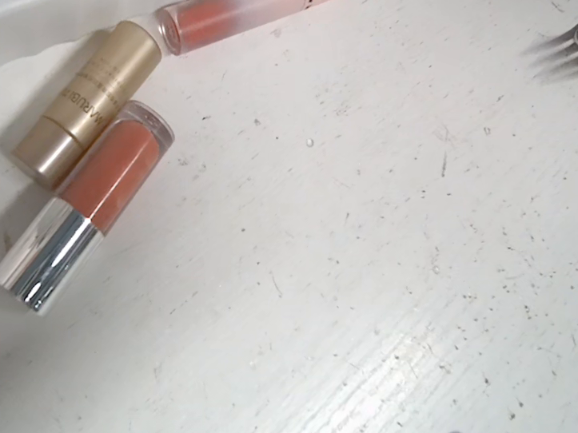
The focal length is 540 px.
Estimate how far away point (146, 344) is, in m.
0.195
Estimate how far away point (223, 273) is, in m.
0.208
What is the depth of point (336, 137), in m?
0.236
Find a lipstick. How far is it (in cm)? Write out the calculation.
Position in the image: (66, 232)
Endpoints: (61, 185), (112, 226)
Size in the image = sqrt((112 - 61)**2 + (226 - 185)**2) = 65 px
Actual size ~ 2.2 cm
Distance = focal length * actual size / size in the image = 540 * 2.2 / 65 = 18.3 cm
